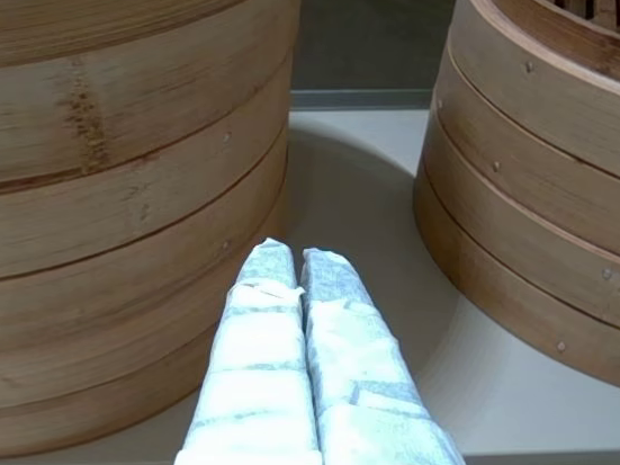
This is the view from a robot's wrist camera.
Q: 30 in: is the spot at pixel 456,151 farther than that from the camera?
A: no
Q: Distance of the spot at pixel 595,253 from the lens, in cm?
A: approximately 31.2 cm
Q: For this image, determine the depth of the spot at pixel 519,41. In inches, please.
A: approximately 11.9 in
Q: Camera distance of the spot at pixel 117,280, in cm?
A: approximately 25.0 cm
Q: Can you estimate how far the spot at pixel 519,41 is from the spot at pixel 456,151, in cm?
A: approximately 6.7 cm
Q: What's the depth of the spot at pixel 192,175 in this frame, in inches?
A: approximately 9.8 in
